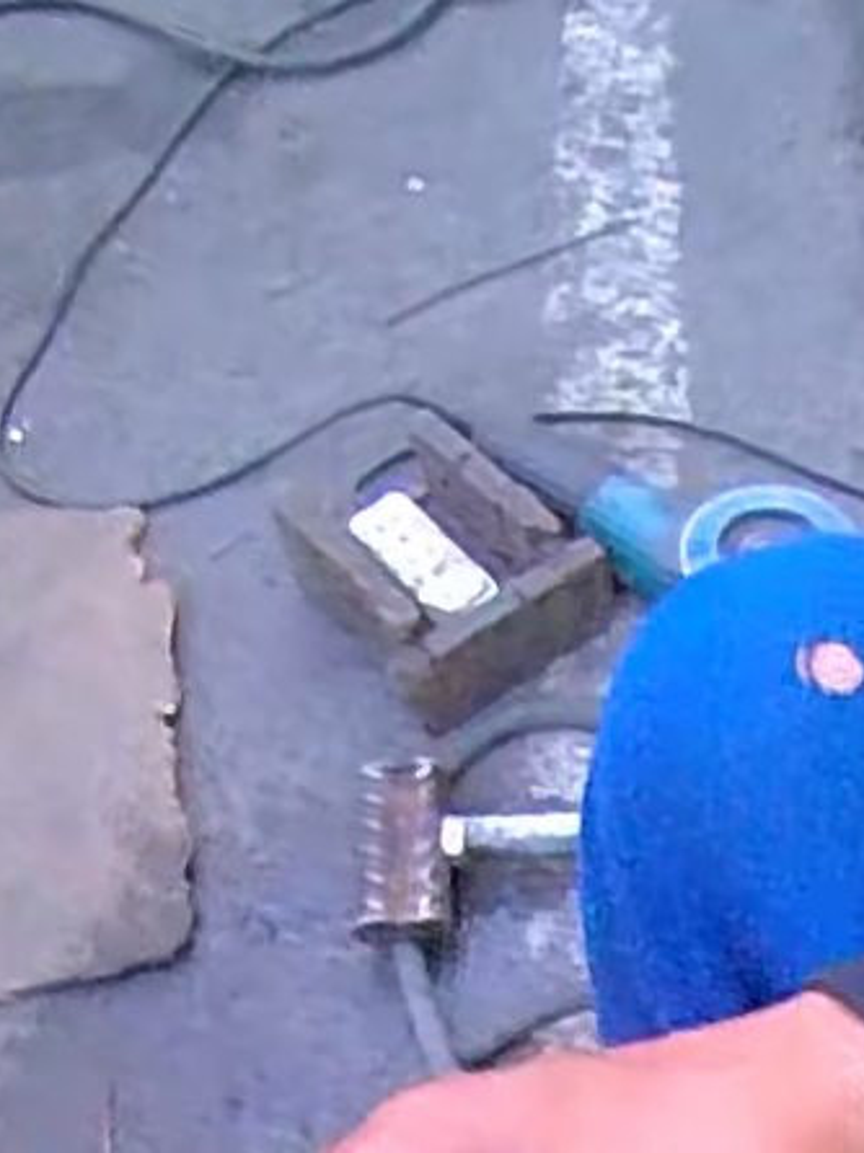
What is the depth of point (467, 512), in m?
0.899
